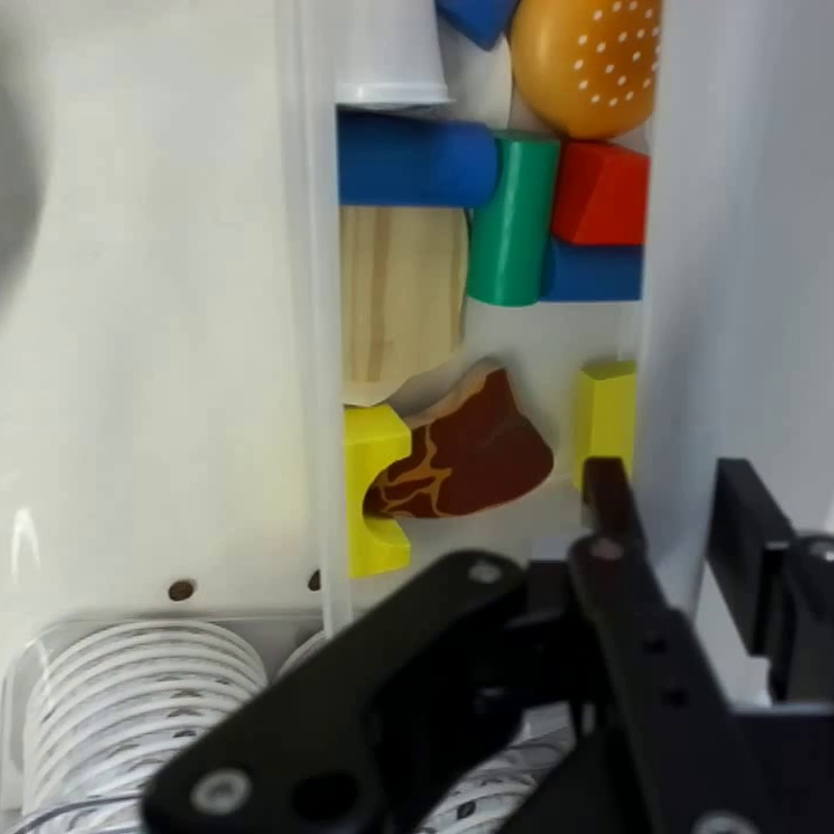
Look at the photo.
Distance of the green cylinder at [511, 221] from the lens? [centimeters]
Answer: 30.2 cm
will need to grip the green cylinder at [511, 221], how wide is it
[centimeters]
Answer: 2.7 cm
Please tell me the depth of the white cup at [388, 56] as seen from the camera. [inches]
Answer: 10.4 in
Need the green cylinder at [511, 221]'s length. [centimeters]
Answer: 6.3 cm
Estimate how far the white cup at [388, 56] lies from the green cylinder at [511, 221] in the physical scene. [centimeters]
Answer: 6.9 cm
